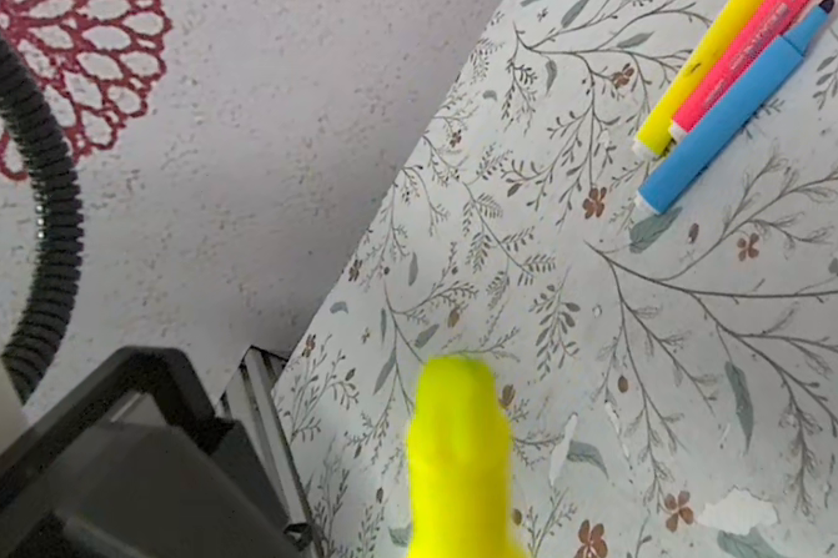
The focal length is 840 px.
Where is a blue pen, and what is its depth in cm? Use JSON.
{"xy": [783, 51], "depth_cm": 37.2}
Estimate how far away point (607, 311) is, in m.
0.40
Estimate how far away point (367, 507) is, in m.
0.48
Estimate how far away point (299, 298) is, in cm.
72.0
